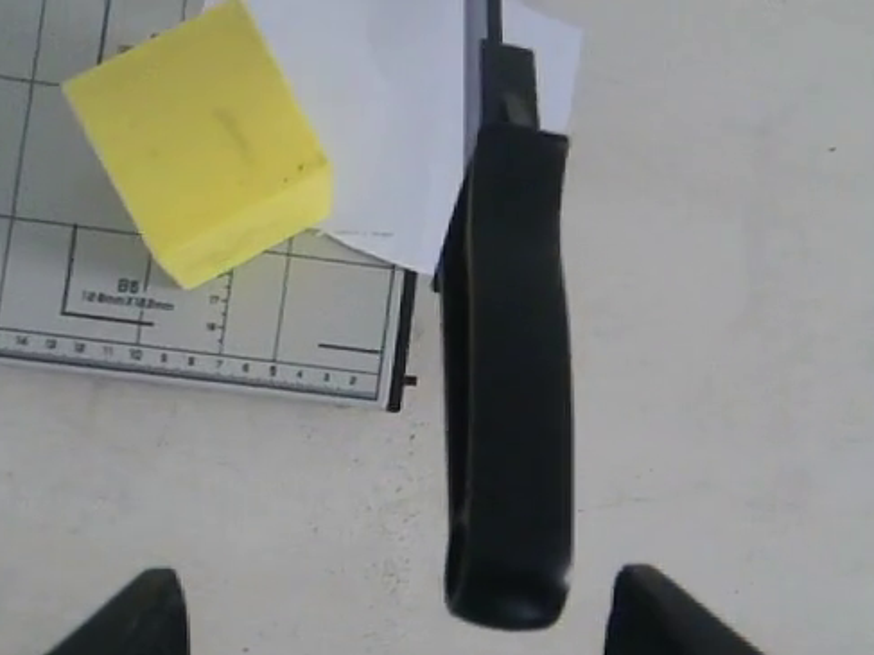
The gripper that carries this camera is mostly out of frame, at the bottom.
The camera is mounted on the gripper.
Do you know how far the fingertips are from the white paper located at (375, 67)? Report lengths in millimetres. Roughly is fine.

267 millimeters

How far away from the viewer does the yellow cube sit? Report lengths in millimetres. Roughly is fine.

270 millimeters

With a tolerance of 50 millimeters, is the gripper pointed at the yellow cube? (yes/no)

No

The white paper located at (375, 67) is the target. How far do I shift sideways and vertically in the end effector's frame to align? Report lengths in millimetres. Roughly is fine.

7 millimeters left, 70 millimeters up

